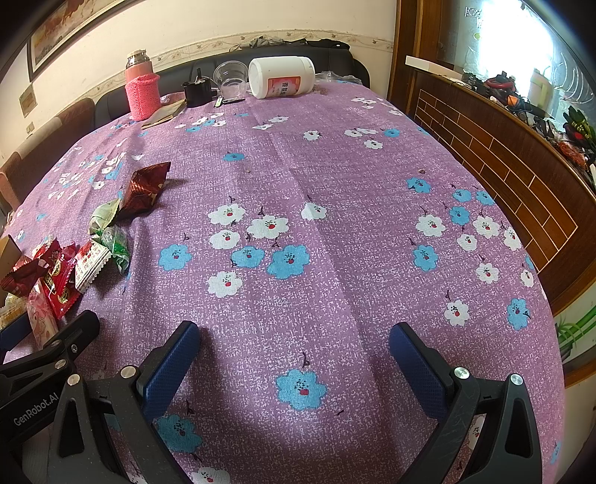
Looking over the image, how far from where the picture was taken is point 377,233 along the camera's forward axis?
0.499ft

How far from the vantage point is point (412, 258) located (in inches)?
5.50

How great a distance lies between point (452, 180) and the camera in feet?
0.613

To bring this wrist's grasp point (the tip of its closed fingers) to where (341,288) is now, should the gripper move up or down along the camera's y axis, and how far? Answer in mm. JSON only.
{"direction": "up", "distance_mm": 19}

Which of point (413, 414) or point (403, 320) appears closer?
point (413, 414)

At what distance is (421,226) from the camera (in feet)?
0.513

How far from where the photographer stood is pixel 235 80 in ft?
1.174

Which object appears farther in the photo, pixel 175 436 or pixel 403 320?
pixel 403 320

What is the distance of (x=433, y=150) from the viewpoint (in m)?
0.217

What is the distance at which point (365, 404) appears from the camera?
8.9cm

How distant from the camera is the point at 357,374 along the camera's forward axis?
0.324 ft

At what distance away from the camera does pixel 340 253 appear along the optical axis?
5.61 inches

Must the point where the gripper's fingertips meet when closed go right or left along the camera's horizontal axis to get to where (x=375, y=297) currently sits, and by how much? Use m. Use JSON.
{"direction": "right", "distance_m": 0.045}

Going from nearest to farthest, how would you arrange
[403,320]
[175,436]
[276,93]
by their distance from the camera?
[175,436] → [403,320] → [276,93]

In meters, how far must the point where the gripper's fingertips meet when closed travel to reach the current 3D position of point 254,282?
0.033

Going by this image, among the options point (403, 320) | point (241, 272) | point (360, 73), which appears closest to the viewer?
point (403, 320)

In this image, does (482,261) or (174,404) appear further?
(482,261)

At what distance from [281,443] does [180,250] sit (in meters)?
0.134

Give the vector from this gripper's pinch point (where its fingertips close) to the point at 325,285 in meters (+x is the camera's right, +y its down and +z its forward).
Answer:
(0.016, -0.021, 0.000)

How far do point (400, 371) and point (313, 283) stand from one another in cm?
6.9

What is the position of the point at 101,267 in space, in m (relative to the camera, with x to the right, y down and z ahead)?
(-0.135, 0.007, 0.117)

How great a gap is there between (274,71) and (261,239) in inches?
13.41

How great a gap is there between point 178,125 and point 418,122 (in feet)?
3.795

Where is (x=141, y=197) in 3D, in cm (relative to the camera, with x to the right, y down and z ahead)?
(-13.1, -5.1, 15.9)

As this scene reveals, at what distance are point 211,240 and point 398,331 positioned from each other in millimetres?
128

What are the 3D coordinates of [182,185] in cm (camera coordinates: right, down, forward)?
(-10.6, -6.8, 19.1)

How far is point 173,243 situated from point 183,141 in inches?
7.34
